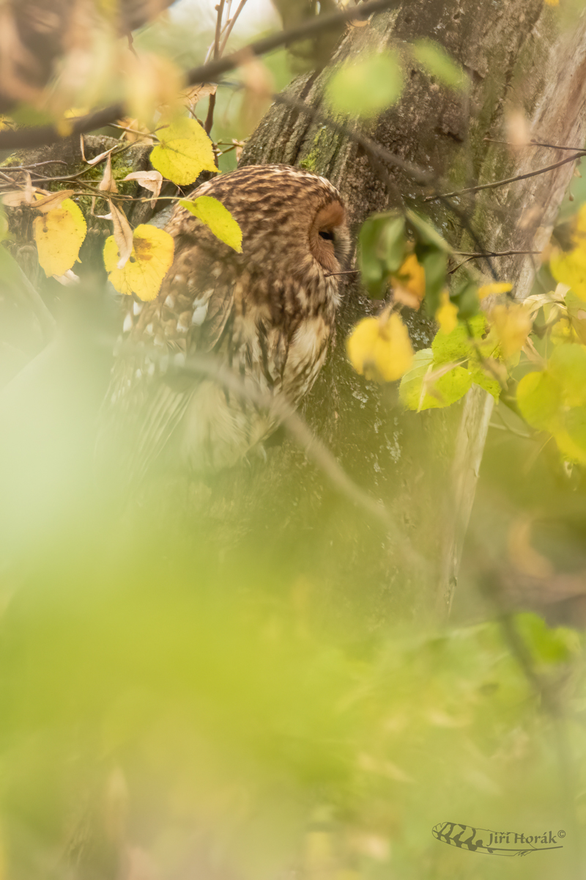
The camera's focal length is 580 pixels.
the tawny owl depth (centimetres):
44.3
